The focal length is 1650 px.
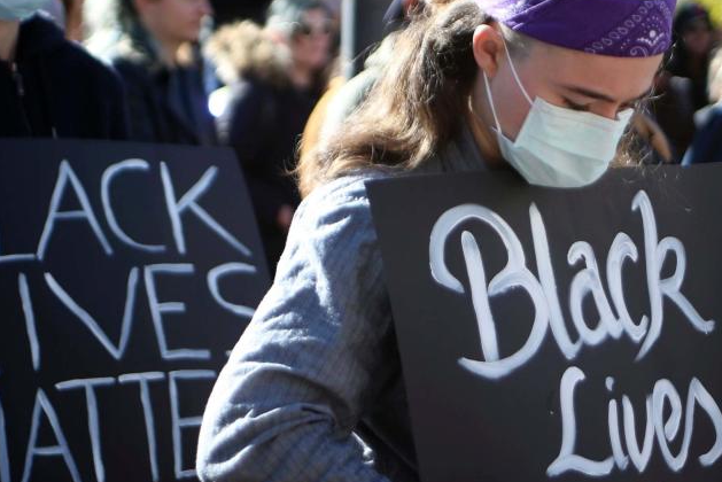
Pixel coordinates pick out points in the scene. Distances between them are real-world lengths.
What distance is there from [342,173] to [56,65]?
4.91 ft

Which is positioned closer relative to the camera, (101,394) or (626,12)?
(626,12)

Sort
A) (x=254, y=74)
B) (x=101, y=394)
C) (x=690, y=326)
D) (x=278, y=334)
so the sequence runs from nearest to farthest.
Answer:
(x=278, y=334)
(x=690, y=326)
(x=101, y=394)
(x=254, y=74)

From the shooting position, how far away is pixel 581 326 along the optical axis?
2.32m

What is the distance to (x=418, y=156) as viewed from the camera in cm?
233

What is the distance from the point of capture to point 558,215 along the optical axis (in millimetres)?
2344

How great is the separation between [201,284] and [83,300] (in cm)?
31

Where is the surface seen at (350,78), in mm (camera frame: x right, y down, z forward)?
(-34, -542, 5510)

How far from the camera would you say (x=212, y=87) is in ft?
27.4

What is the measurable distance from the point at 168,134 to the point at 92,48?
1029 millimetres

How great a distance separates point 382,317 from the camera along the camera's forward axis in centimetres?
216

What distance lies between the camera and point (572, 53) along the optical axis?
223 centimetres

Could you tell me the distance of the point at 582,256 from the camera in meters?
2.36

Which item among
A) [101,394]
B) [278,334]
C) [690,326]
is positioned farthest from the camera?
[101,394]

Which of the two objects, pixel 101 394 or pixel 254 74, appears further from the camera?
pixel 254 74

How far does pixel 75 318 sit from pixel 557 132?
4.76ft

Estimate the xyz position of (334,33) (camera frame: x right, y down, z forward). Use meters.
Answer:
(-0.16, -1.24, 9.90)

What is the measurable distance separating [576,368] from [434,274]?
0.90 feet

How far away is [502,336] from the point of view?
2.23m

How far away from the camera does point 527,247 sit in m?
2.29

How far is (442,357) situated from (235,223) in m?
1.63

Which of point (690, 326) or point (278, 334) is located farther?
point (690, 326)

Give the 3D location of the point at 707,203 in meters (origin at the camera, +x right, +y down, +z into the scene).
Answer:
(0.54, -0.06, 2.59)
